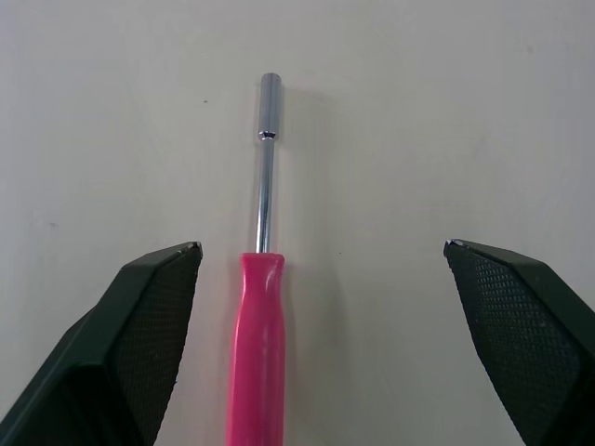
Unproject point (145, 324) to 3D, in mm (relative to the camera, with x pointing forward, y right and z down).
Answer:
(66, -28, 18)

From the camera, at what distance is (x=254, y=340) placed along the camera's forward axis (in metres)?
0.14

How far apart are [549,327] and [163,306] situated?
0.07 meters

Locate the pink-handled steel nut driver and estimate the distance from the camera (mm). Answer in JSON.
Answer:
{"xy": [261, 308], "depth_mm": 139}

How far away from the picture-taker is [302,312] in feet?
0.50

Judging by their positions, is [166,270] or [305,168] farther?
[305,168]

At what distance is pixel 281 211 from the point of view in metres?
0.16

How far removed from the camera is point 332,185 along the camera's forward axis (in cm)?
16.8

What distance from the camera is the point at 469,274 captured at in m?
0.09

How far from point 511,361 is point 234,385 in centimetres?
9.4

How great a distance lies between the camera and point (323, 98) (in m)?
0.18

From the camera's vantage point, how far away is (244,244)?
0.16m

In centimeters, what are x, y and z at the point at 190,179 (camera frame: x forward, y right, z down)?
(16.4, -4.8, -2.1)

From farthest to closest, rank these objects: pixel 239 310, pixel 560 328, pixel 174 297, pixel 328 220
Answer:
pixel 328 220, pixel 239 310, pixel 174 297, pixel 560 328

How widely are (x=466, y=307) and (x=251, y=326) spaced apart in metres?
0.08

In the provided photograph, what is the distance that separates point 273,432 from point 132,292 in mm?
88

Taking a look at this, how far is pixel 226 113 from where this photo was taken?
17.5 cm

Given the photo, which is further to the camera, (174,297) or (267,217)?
(267,217)
